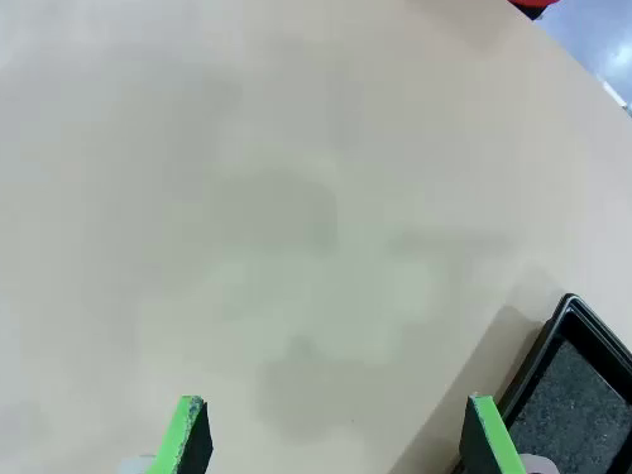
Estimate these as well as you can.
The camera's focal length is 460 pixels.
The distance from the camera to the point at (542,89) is 32.4 centimeters.
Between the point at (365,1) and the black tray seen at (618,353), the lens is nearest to the black tray seen at (618,353).
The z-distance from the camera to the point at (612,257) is 29.9 centimeters.
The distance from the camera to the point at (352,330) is 25.8 centimeters.
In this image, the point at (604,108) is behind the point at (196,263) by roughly 7.9 centimeters.
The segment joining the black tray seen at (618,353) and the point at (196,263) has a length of 28.0 centimeters.
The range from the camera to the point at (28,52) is 26.6 centimeters.
